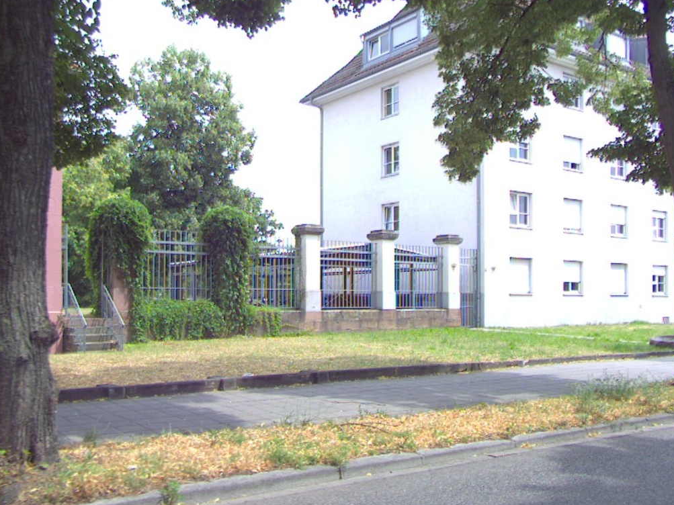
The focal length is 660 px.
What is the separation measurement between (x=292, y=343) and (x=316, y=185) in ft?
66.4

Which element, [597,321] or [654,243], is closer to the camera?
[597,321]

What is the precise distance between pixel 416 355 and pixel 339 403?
16.8ft

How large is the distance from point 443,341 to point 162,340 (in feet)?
24.6

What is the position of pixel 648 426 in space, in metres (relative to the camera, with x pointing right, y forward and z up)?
(3.53, 8.13, -1.94)

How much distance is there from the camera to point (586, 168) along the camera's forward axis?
3315cm

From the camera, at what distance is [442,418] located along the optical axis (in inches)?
289

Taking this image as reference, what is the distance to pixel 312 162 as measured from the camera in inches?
1426

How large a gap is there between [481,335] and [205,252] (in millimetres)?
8614

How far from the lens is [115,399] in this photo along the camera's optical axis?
7.69 meters

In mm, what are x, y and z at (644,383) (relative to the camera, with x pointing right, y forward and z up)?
(4604, 10780, -1924)

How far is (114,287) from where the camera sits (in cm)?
1772

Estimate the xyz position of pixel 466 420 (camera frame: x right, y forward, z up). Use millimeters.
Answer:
(1373, 7328, -1744)

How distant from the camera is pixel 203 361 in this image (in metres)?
12.0

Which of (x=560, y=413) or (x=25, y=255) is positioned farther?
(x=560, y=413)

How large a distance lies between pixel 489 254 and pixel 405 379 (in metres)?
18.4

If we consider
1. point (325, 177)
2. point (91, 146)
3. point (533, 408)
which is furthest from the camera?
point (325, 177)

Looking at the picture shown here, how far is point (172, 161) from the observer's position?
3734cm

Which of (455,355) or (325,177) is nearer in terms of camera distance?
(455,355)

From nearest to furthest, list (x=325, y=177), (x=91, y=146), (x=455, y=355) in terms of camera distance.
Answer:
(x=91, y=146), (x=455, y=355), (x=325, y=177)

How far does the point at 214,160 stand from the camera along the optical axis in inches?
1546

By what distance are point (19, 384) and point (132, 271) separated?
1421cm

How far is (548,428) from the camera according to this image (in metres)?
7.59
